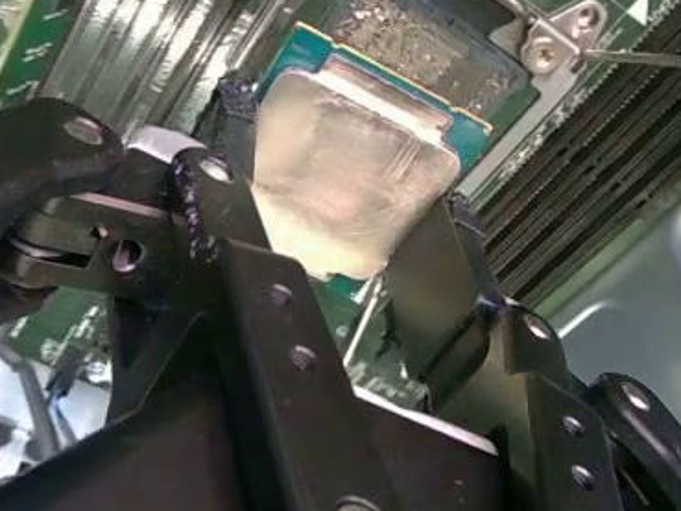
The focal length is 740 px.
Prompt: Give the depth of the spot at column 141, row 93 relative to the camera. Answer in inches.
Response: roughly 7.3 inches

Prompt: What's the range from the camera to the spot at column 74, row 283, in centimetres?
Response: roughly 10.1 centimetres

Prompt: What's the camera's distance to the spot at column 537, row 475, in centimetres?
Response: roughly 8.5 centimetres

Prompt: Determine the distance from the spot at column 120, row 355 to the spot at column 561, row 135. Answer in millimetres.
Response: roughly 140 millimetres

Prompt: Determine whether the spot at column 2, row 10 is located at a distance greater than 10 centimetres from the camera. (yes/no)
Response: yes

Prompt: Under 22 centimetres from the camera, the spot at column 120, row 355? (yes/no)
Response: yes

